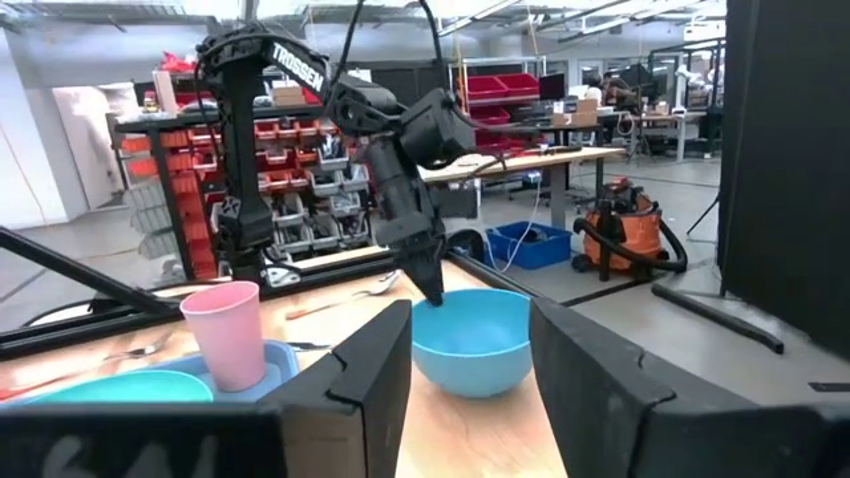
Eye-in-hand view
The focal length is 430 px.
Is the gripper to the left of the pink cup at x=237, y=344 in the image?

No

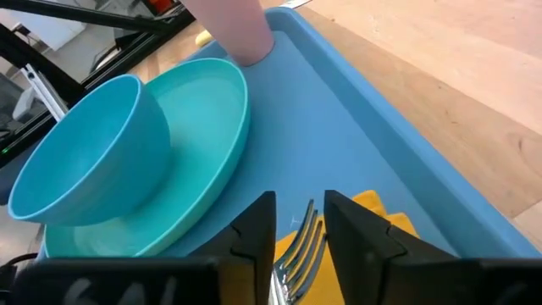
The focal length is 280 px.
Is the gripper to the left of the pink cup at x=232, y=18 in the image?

No

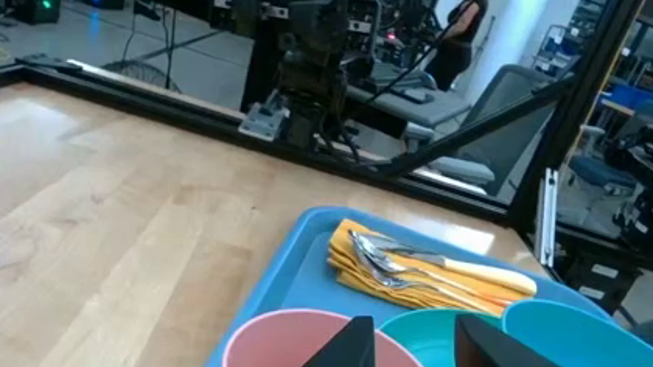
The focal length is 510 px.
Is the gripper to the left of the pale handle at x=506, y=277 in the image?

Yes

